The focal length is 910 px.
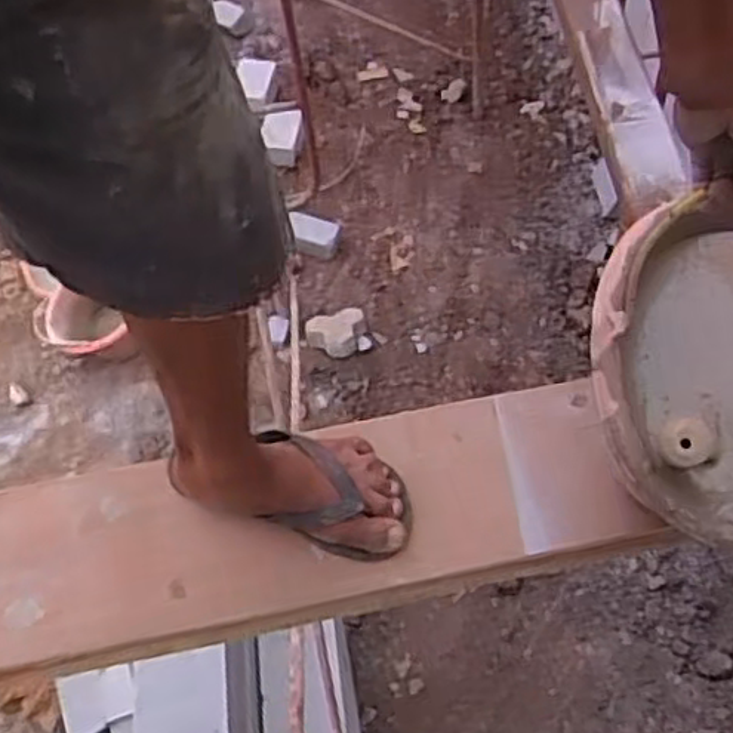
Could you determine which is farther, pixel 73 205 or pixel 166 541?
pixel 166 541

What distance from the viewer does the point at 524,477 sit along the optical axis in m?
0.90

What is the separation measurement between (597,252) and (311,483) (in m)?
2.17

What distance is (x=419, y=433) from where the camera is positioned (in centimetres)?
92.5

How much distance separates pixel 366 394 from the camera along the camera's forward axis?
2736 millimetres

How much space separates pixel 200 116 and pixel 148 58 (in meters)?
0.04

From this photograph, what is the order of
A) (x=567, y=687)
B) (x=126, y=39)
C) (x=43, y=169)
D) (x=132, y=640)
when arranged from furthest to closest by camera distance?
1. (x=567, y=687)
2. (x=132, y=640)
3. (x=43, y=169)
4. (x=126, y=39)

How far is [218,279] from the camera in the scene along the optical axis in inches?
24.14

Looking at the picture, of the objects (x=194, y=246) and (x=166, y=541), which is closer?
(x=194, y=246)

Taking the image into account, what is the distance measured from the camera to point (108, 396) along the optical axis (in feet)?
8.61

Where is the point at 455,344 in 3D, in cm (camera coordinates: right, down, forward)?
(27.0, -6.7, 273.1)

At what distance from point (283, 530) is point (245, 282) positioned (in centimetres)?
32.6

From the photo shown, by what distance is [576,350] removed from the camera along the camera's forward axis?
103.10 inches

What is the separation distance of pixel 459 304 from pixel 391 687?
3.732ft

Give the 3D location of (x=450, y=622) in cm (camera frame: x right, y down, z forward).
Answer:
(22.6, 67.9, 240.5)

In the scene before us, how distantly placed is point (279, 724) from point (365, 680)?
0.37 m

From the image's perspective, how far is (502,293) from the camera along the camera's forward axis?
2.80 meters

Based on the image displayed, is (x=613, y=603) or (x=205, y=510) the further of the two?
(x=613, y=603)

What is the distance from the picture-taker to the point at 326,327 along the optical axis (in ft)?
9.09

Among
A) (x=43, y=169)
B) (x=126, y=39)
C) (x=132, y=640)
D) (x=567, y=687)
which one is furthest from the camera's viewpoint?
(x=567, y=687)

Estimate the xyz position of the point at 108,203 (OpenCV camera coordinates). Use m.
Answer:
(-0.148, -0.095, 0.558)

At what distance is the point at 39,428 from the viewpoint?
2.66m

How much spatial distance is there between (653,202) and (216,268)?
0.68 meters
